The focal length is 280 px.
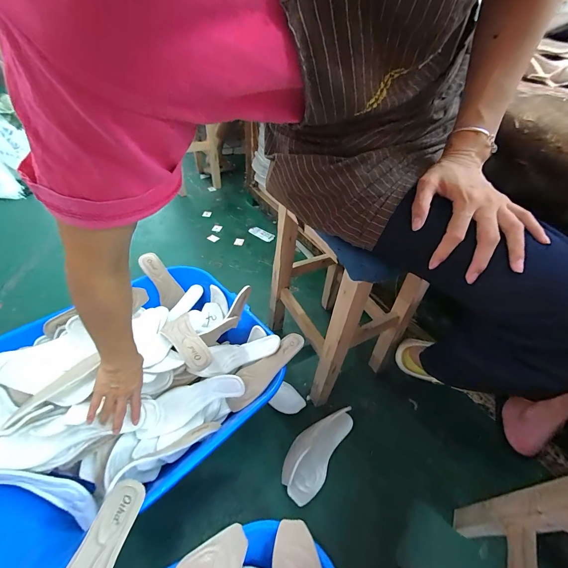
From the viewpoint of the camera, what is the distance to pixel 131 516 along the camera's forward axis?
0.424 meters

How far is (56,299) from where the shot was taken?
1.028 meters

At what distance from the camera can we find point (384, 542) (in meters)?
0.552

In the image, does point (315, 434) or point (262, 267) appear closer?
point (315, 434)

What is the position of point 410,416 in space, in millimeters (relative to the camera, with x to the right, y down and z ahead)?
(345, 361, 759)

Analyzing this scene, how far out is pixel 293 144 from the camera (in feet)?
1.306

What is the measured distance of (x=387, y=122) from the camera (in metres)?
0.349

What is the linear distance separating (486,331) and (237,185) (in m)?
1.458

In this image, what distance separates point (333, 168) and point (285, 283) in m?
0.452

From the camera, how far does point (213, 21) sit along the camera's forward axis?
0.150 m

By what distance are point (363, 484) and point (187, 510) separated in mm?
386

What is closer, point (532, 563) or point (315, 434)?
point (532, 563)

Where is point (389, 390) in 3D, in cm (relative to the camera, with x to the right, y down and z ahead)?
(30.8, 31.1, 80.8)

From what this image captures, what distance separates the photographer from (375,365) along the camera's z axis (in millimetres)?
827

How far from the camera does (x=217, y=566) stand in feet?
1.293

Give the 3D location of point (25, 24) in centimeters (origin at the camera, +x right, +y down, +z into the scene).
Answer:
(-11.9, -12.0, 12.8)

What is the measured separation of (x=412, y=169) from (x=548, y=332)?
24.0 cm

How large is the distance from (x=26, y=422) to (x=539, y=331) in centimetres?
79.9

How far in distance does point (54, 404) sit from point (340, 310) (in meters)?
0.571

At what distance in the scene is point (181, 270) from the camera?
0.837 meters

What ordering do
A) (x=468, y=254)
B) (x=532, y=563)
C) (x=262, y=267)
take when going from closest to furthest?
(x=468, y=254) < (x=532, y=563) < (x=262, y=267)

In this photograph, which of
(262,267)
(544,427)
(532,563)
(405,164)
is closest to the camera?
(405,164)

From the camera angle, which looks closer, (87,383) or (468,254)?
(468,254)
